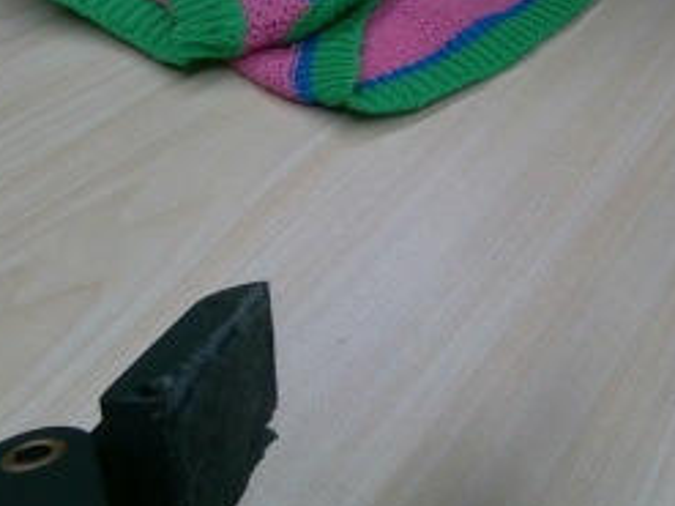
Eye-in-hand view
the point at (471,266) camera depth - 17.5 cm
estimated depth of the point at (673,217) - 18.1 cm
depth at the point at (187,458) - 6.6 cm
the point at (476,438) depth value - 14.4 cm
